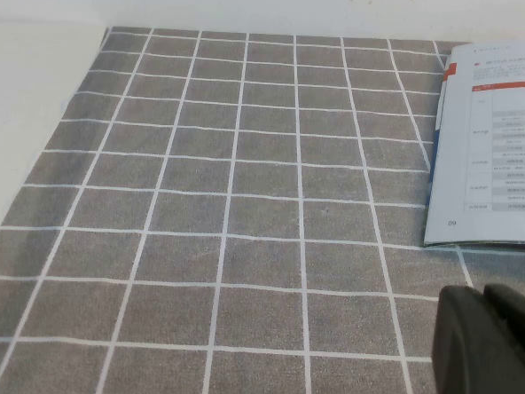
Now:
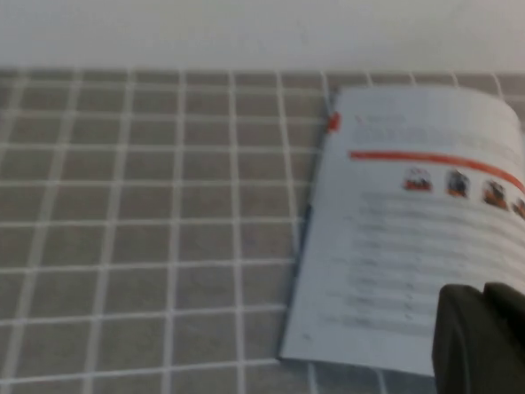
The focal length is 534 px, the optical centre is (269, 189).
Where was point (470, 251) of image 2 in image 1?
out of view
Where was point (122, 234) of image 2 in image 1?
[247, 139]
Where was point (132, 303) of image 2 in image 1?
[262, 189]
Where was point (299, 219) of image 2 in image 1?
[426, 142]
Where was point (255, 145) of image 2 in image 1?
[371, 87]
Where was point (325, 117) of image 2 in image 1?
[438, 71]
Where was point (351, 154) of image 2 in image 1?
[474, 89]
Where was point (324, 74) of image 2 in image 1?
[432, 40]
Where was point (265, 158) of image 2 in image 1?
[382, 96]
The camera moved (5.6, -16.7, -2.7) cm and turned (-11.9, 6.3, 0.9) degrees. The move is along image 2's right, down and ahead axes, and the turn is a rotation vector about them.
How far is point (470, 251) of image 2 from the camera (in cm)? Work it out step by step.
In image 1: out of view, so can't triangulate
Depth ≈ 45.7 cm
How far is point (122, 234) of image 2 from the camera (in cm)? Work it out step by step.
In image 1: (247, 139)
Lens distortion: small
With the camera's turn undone = (247, 139) rotated by (11.9, -6.3, -0.9) degrees = (184, 23)
Shift in y = 23 - 234 = -211 px
Pixels from centre = 23 - 189 = -166 px
Depth = (focal length · move down - pixels from centre · move ahead) / shift = (534 · (-16.7) - (-166) · (-2.7)) / (-211) = (-8917.8 - 448.2) / (-211) = -9366 / (-211) = 44.4 cm
